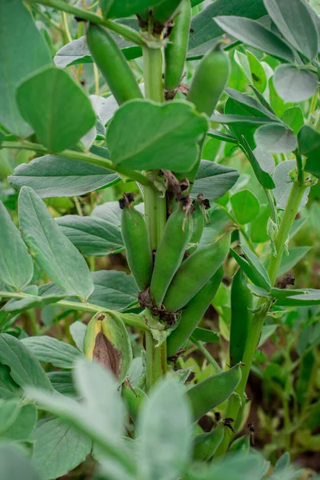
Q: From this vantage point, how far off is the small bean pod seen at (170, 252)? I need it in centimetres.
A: 53 centimetres
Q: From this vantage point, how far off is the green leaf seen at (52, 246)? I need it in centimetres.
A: 55 centimetres
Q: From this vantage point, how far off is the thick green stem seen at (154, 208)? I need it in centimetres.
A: 55 centimetres
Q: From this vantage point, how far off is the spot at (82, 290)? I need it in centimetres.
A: 56 centimetres
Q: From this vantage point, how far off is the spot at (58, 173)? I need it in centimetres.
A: 61 centimetres
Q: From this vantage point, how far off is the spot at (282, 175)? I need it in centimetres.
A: 65 centimetres
